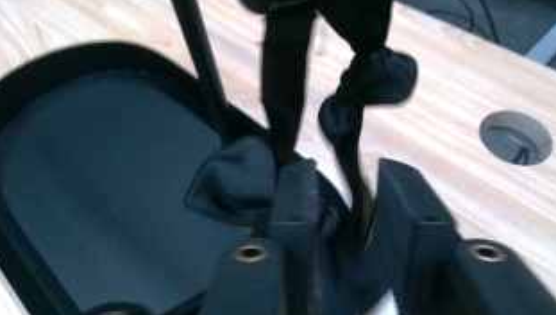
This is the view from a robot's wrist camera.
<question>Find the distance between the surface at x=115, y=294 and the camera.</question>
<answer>221 mm</answer>
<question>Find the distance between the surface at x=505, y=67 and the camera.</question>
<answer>301 mm</answer>
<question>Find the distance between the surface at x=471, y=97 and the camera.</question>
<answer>285 mm</answer>
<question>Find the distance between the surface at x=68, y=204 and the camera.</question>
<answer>261 mm</answer>
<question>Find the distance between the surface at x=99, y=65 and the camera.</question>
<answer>327 mm</answer>
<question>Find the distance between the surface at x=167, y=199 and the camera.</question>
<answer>255 mm</answer>
